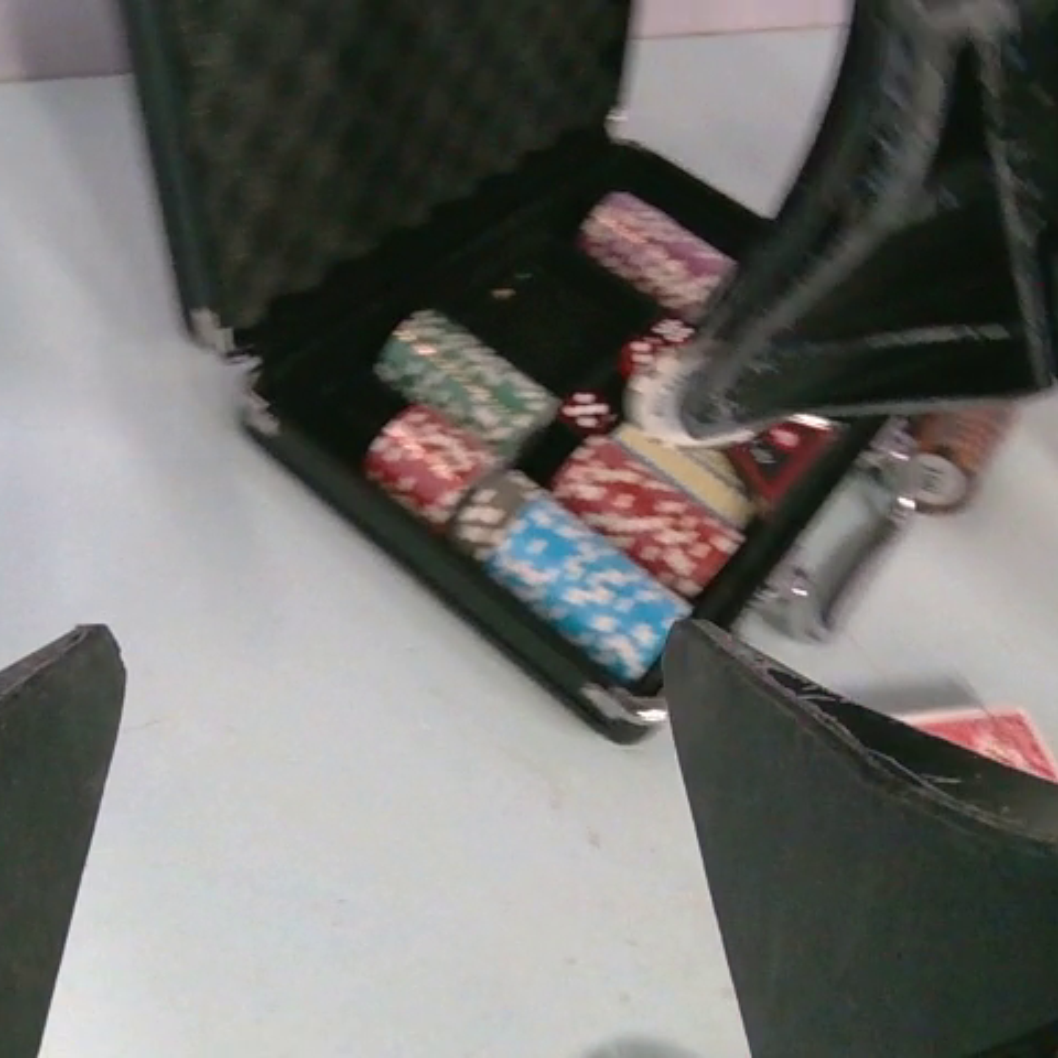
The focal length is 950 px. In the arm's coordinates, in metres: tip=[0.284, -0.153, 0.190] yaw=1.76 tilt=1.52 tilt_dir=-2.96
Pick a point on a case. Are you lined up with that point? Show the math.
Case: pixel (389, 153)
Going straight down, the gripper lands at: (297, 933)
Offset right in the image ≈ 0.016 m
Offset up in the image ≈ 0.296 m
Image right, in the arm's axes = (cos(yaw), sin(yaw)) = (cos(1.76), sin(1.76)) = (-0.188, 0.982)
Image up, in the arm's axes = (-sin(yaw), cos(yaw)) = (-0.982, -0.188)
Move = offset right × image right + offset up × image up = 0.016 × (-0.188, 0.982) + 0.296 × (-0.982, -0.188) = (-0.294, -0.040) m
Target = tip + move = (0.284, -0.153) + (-0.294, -0.040) = (-0.010, -0.193) m
Length of the move = √((-0.294)² + (-0.040)²) = 0.297 m
Lined up (within 0.02 m)? 0.297 ≥ 0.02, so no
